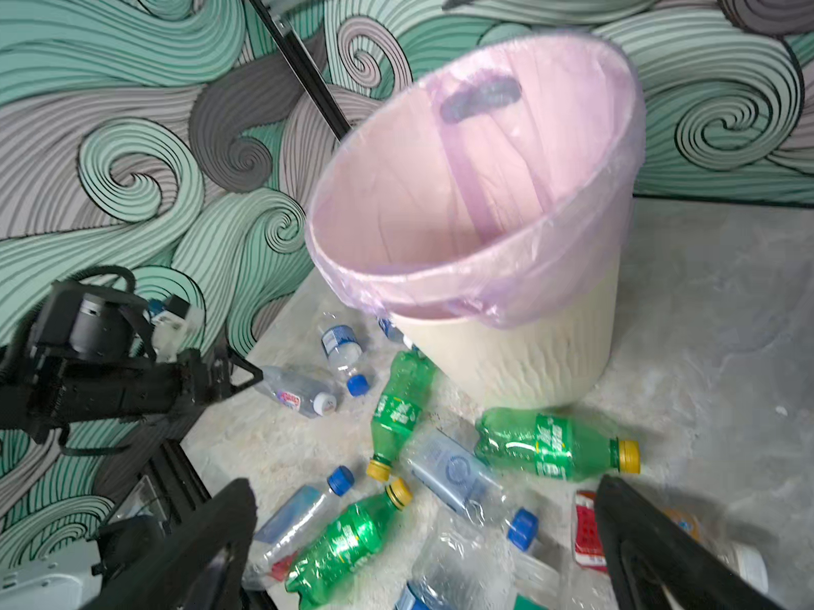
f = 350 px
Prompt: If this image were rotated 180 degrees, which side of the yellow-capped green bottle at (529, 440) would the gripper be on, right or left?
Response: right

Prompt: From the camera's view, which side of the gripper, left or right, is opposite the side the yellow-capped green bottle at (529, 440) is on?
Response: left

